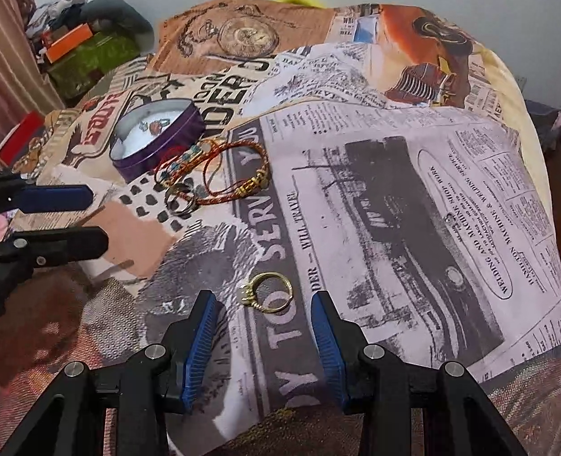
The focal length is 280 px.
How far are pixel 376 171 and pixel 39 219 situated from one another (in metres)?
0.331

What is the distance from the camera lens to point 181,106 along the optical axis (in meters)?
0.260

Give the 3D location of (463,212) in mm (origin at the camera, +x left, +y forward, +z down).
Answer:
(-135, 172, -12)

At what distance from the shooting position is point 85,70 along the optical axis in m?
1.067

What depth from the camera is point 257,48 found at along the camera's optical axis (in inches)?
19.08

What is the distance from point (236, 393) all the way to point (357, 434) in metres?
0.053

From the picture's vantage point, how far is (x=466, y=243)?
156 millimetres

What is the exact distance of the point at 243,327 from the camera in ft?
0.379

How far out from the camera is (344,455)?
82 mm

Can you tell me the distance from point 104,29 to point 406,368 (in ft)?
5.932

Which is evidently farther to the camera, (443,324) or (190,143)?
(190,143)

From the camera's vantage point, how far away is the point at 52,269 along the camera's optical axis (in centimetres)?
13.7

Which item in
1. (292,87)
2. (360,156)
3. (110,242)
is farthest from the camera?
(292,87)

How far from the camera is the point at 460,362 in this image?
0.340ft

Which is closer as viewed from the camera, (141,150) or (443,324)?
(443,324)

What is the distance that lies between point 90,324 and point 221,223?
92mm

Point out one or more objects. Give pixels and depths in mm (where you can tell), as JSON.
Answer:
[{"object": "gold ring", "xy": [267, 292]}, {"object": "newspaper-print blanket", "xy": [403, 212], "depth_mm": 170}]

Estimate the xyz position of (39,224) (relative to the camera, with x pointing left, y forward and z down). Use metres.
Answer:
(0.254, 0.213, -0.004)
